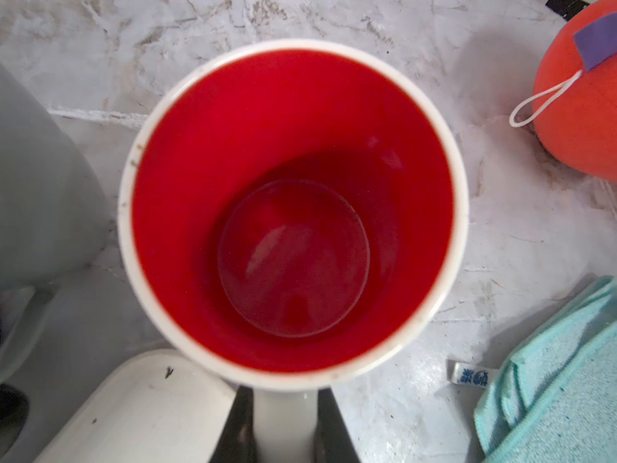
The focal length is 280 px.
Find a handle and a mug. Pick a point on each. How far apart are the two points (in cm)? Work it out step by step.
Handle: at (284, 412), depth ≈ 6.9 cm
Mug: at (3, 216), depth ≈ 8.7 cm
Difference in the image plane ≈ 9.9 cm
Depth difference = 8.7 - 6.9 = 1.8 cm
Total distance = sqrt(difference in the image plane^2 + depth difference^2) = sqrt(9.9^2 + 1.8^2) = 10.1 cm
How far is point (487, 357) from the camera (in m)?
0.185
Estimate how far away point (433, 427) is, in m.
0.169
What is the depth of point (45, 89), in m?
0.187
